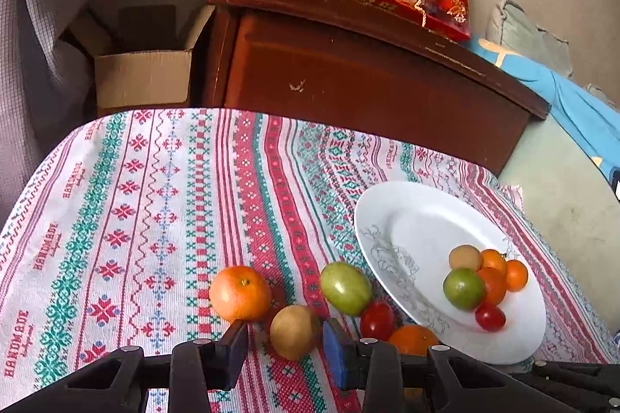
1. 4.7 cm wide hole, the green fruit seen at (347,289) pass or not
yep
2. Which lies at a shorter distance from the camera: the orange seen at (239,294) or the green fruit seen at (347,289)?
orange
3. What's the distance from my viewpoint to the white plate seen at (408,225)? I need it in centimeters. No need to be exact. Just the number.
28
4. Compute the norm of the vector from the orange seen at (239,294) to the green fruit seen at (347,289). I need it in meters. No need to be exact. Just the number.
0.07
